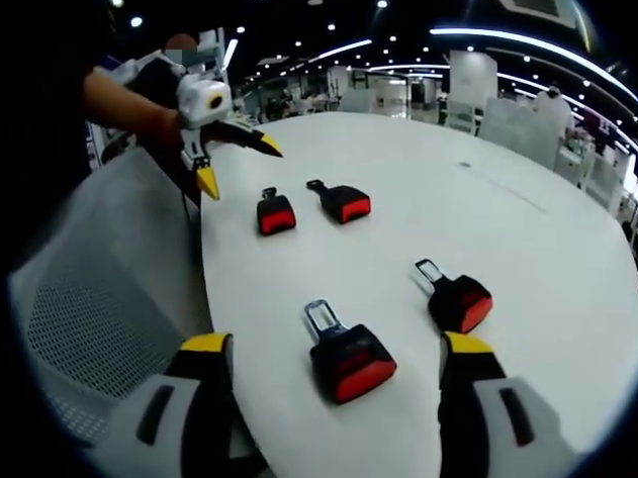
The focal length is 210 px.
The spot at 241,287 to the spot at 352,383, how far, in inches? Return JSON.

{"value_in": 6.0}

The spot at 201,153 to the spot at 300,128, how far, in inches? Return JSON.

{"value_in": 33.4}

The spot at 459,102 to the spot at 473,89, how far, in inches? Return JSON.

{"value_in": 79.4}

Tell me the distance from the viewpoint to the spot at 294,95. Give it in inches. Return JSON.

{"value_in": 193.1}

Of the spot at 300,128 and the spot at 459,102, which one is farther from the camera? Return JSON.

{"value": "spot at 459,102"}

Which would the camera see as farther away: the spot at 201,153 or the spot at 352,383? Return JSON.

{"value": "spot at 201,153"}

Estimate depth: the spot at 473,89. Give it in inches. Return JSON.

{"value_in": 107.5}

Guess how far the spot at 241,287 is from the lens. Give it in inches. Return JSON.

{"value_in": 8.5}

